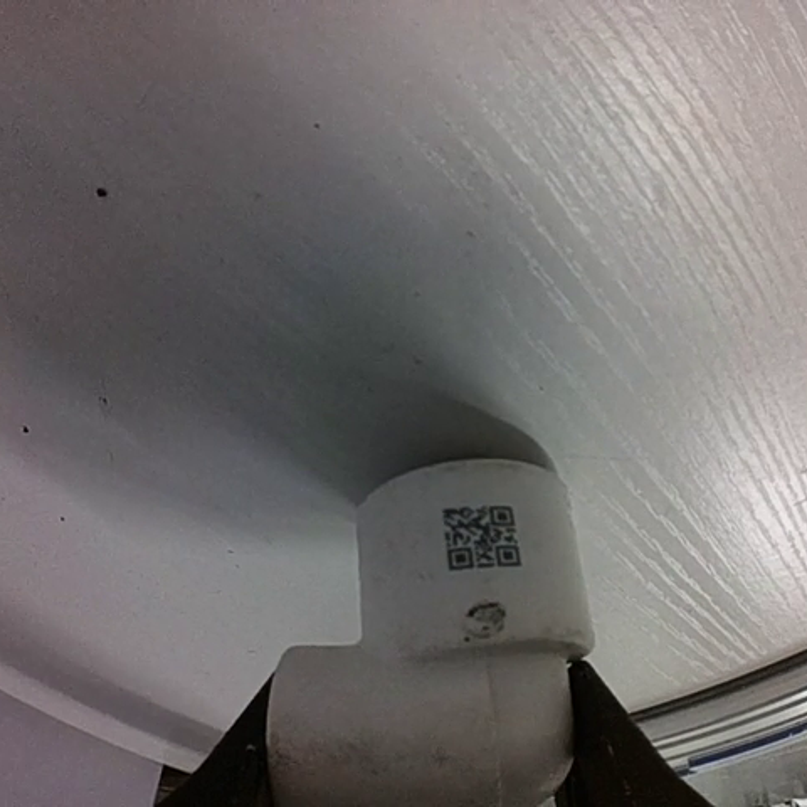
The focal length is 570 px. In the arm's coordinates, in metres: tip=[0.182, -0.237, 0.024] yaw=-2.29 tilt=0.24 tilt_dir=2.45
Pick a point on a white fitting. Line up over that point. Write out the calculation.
White fitting: at (446, 710)
Where the gripper would land: (442, 548)
Gap right in the image ≈ 0.000 m
Gap up in the image ≈ 0.024 m (measured parallel to the ground, though from here the point appears below the landing spot)
Image right, in the arm's axes = (cos(yaw), sin(yaw)) = (cos(-2.29), sin(-2.29)) = (-0.659, -0.752)
Image up, in the arm's axes = (-sin(yaw), cos(yaw)) = (0.752, -0.659)
Move = gap right * image right + gap up * image up = 0.000 * (-0.659, -0.752) + 0.024 * (0.752, -0.659) = (0.018, -0.016) m
New position = tip + move = (0.182, -0.237) + (0.018, -0.016) = (0.200, -0.253) m
Distance to move = sqrt(0.018^2 + (-0.016)^2) = 0.024 m
Already lined up (within 0.02 m)? 0.024 >= 0.02, so no
